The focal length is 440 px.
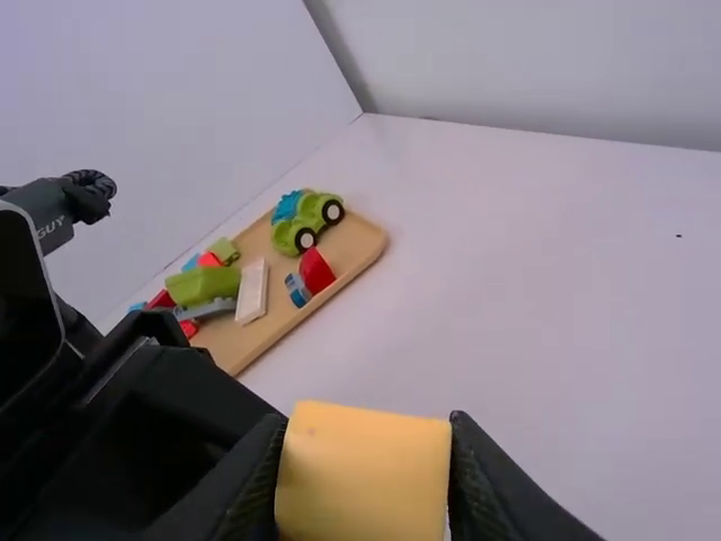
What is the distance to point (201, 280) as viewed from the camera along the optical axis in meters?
0.479

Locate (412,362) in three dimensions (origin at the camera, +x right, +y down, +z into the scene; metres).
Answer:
(0.037, 0.063, 0.324)

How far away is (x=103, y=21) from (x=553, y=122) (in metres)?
0.590

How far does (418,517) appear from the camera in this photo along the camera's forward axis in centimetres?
7.7

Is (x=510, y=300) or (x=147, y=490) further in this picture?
(x=510, y=300)

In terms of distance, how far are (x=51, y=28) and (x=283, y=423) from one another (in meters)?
0.696

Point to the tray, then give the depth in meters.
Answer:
(366, 233), 0.483 meters

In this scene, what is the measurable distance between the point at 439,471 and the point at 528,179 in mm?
388

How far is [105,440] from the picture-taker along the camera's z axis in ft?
0.349

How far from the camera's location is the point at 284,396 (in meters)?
0.365

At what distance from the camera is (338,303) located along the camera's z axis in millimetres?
420

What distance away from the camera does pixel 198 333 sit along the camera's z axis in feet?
1.667

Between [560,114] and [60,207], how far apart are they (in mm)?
481

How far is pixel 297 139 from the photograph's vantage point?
2.509 feet

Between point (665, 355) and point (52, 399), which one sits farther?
point (665, 355)

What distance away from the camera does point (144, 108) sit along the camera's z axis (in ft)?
2.098

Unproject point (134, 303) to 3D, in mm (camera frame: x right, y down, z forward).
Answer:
(-353, 43, 682)

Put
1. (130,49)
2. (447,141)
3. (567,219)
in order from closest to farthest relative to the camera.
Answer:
(567,219) < (447,141) < (130,49)
